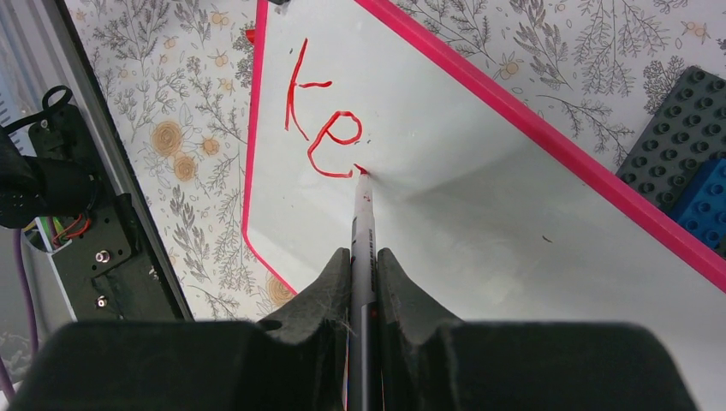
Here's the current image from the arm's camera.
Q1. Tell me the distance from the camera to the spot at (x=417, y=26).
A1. About 13.1 cm.

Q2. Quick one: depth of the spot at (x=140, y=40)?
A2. About 41.9 cm.

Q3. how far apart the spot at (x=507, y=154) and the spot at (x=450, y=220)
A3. About 4.2 cm.

